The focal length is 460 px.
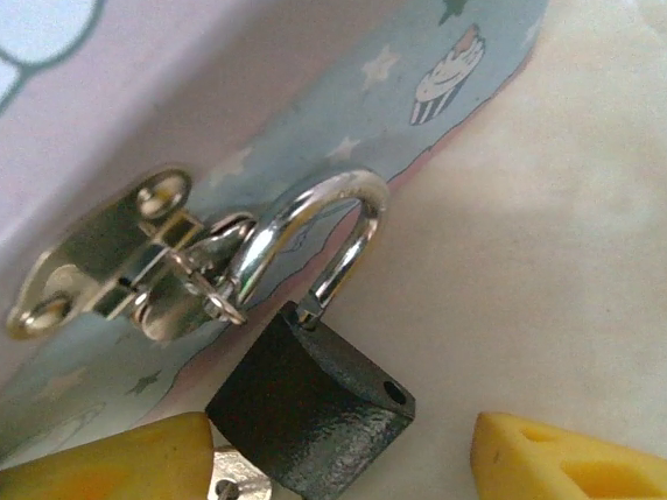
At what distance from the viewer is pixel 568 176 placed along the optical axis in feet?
0.323

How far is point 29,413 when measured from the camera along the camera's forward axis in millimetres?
66

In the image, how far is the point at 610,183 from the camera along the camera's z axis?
9.6 cm

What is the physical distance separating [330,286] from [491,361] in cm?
3.7

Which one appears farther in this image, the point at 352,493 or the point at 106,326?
the point at 352,493

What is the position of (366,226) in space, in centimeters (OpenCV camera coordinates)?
(0.7, -0.5, 9.0)

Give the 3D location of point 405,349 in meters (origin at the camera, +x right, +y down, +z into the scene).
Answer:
(0.016, 0.021, 0.099)

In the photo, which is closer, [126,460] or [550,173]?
[126,460]

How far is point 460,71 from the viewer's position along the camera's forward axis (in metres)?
0.082

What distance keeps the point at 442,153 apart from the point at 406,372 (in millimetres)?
50

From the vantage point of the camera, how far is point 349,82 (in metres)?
0.059

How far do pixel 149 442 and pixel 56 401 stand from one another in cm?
1.6

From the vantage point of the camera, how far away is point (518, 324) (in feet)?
0.311

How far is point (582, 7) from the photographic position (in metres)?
0.104

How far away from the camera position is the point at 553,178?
0.099m

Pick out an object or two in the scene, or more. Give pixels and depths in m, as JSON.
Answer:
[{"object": "padlock", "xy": [313, 415], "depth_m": 0.082}, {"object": "key", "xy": [240, 499], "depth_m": 0.098}]

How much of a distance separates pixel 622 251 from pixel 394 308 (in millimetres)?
49
